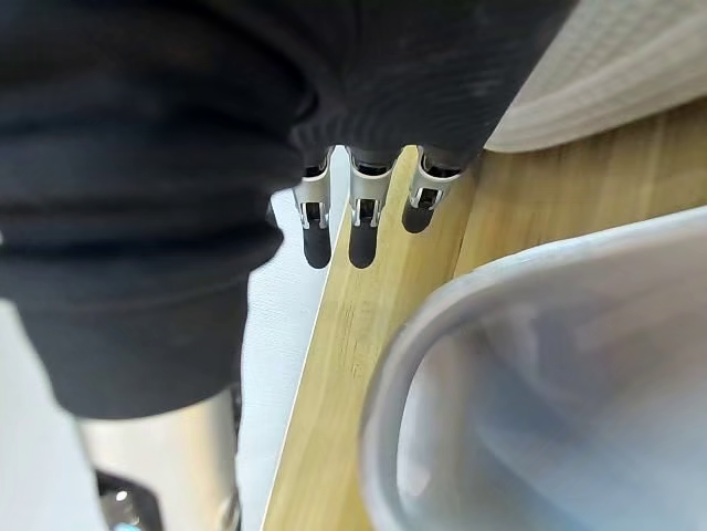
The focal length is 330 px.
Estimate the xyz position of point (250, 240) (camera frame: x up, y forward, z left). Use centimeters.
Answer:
(0.6, 5.3, 1.5)

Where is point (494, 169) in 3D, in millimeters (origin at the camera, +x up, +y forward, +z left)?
(56, 174, -78)

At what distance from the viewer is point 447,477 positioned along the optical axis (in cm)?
11.3

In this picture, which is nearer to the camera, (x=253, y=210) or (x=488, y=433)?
(x=253, y=210)

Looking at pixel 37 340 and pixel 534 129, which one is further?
pixel 534 129

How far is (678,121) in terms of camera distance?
0.310 ft

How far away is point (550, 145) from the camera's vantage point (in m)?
0.133

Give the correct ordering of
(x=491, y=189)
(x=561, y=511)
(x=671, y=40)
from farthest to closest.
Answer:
(x=491, y=189), (x=561, y=511), (x=671, y=40)

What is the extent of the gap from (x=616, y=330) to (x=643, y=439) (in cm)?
5.0

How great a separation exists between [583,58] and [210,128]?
103mm

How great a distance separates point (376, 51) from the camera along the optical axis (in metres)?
0.048

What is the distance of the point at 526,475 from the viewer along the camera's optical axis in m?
0.101

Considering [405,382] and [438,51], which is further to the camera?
[405,382]

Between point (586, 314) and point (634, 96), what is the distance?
62mm

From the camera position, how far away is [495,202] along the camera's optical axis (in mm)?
174

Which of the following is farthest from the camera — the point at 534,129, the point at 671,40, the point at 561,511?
the point at 534,129

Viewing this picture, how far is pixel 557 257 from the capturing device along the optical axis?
0.094 m

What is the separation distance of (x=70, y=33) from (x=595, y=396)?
134 mm

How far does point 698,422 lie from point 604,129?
0.321 ft

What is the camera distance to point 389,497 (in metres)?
0.115

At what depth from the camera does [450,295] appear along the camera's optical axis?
11.4cm

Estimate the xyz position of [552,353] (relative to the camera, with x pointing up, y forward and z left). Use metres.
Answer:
(-0.023, 0.103, -0.064)
